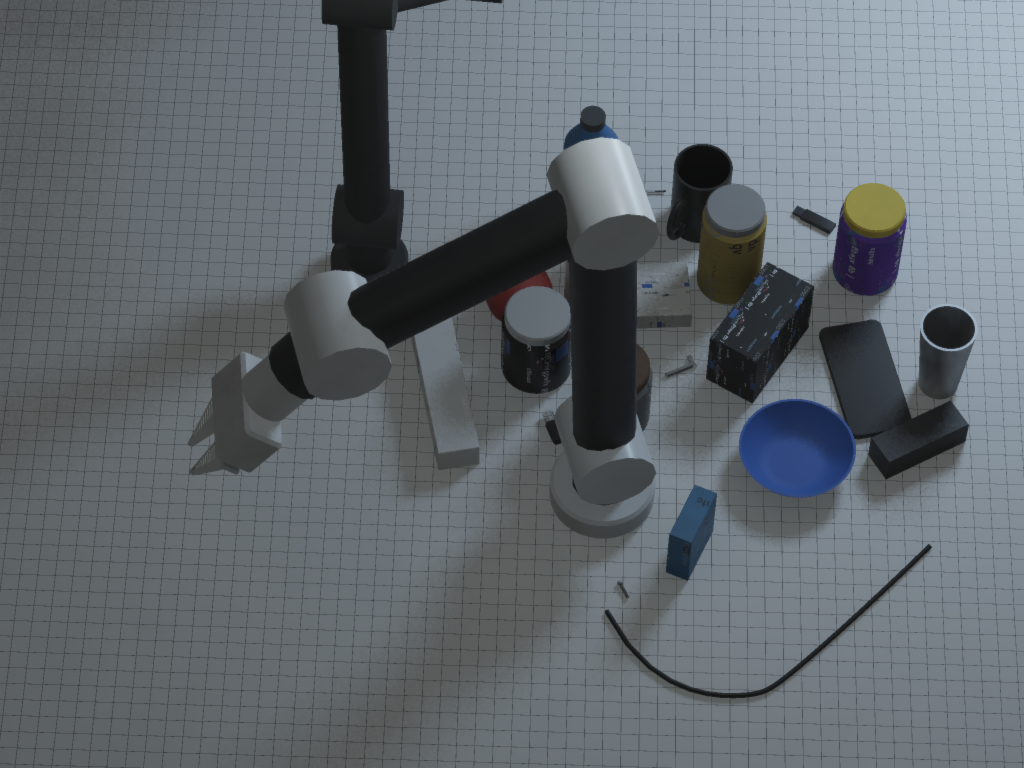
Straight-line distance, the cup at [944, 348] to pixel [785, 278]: 21 cm.
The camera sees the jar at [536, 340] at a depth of 417 cm.
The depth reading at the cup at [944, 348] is 417 cm.
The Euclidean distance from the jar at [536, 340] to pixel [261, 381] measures 48 cm.
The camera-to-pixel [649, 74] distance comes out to 453 cm.
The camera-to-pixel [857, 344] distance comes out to 430 cm.
